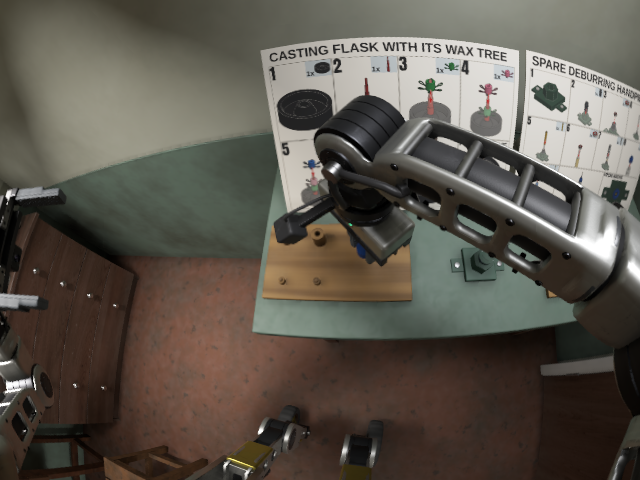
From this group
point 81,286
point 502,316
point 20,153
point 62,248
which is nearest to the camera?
point 502,316

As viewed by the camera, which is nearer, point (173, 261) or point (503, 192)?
point (503, 192)

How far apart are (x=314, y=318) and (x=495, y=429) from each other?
1.203 metres

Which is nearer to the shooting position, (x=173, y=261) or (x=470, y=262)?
(x=470, y=262)

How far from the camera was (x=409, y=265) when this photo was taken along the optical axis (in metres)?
0.438

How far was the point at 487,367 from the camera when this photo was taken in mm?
1026

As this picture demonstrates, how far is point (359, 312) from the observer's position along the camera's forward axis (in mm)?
429

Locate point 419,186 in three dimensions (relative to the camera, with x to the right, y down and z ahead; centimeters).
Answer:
(6.6, -3.5, 17.2)

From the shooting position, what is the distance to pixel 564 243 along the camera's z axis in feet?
0.338

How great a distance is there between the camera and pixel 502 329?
0.371 m

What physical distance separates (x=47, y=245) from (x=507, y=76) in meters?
1.712

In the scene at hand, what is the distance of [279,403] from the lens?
1120 mm

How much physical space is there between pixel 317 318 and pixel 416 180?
1.078ft

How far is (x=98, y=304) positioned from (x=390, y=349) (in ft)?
5.134

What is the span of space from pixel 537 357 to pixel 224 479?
140.5 centimetres

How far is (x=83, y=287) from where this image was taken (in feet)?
3.513

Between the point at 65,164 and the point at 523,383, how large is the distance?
2.224 m

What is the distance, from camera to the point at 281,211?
53.6 centimetres

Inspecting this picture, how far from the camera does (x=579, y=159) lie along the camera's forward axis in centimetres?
36.4

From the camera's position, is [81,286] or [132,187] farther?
[81,286]

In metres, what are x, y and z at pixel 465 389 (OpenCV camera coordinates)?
(0.662, 0.681, 1.006)

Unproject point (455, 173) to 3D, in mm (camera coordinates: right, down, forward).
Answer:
(79, -39, 144)

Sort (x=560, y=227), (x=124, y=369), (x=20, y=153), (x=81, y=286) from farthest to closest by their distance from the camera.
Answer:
1. (x=124, y=369)
2. (x=81, y=286)
3. (x=20, y=153)
4. (x=560, y=227)
